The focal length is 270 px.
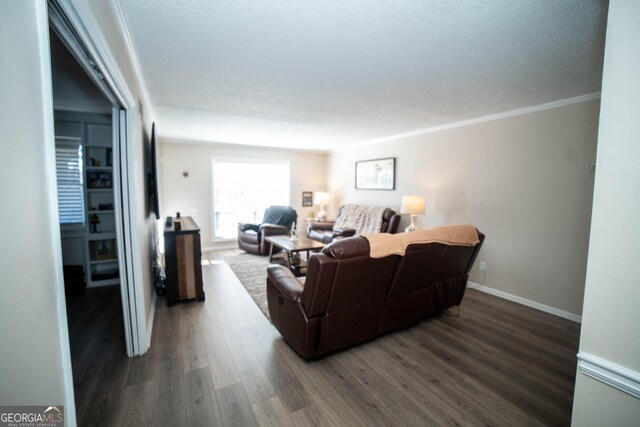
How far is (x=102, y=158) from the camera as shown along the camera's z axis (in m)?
3.88

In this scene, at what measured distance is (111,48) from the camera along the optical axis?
1.46 m

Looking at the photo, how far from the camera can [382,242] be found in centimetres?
209

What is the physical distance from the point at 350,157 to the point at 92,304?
5359mm

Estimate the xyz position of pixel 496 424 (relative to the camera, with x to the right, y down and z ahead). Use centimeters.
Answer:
(109, 130, 166)

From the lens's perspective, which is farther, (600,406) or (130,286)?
(130,286)

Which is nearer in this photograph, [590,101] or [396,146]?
[590,101]

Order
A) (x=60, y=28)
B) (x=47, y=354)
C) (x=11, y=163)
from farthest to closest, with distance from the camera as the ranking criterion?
(x=60, y=28) → (x=47, y=354) → (x=11, y=163)

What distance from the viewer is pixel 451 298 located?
9.86 feet

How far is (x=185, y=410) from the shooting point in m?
1.71

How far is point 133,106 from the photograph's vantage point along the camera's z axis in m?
2.07

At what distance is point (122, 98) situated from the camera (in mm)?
1830

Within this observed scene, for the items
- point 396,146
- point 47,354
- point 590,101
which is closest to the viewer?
point 47,354

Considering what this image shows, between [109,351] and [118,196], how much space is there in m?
1.34

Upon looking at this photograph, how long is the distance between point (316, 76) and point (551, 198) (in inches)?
120

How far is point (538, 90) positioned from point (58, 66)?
14.4 ft

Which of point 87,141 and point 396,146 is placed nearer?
point 87,141

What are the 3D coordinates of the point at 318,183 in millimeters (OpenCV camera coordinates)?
(-42, -831, 7461)

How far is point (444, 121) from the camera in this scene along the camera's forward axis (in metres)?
4.06

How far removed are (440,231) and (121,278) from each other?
274cm

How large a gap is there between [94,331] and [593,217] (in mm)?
3786

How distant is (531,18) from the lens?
5.33 ft

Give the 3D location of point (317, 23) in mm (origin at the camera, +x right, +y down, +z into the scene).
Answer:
(-16, -1197, 1697)
